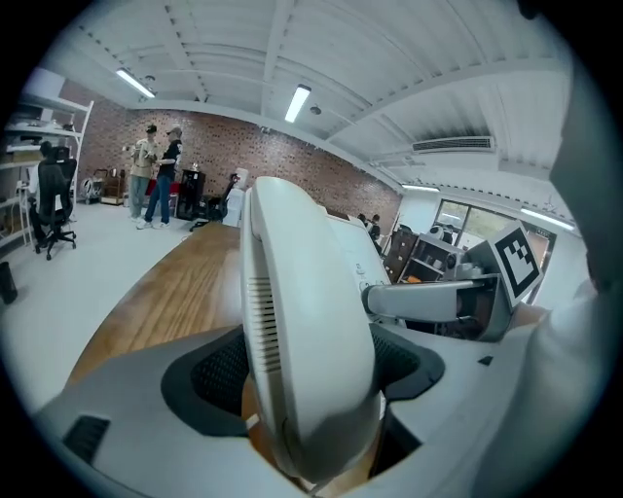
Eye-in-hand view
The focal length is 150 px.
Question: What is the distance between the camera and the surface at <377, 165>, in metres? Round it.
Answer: Roughly 3.43 m

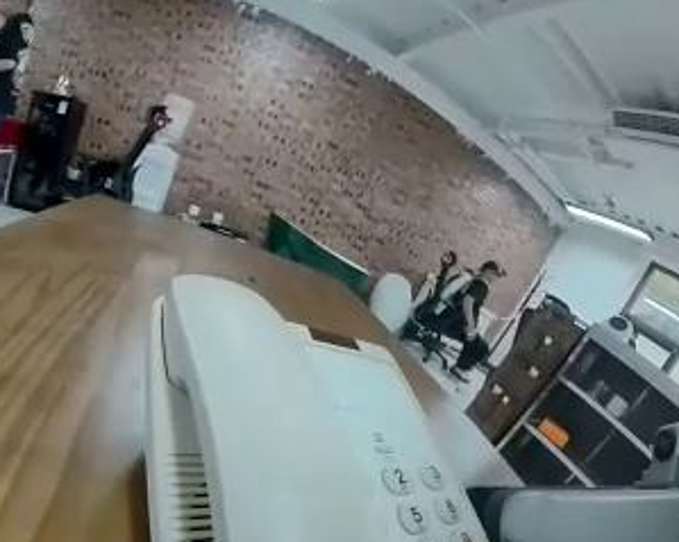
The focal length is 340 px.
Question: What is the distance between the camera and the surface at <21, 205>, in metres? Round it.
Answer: Roughly 2.24 m

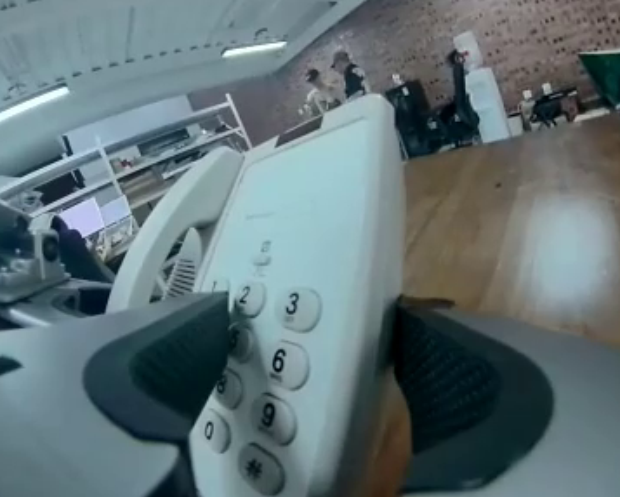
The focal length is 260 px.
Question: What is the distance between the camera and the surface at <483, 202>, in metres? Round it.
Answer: Roughly 0.37 m

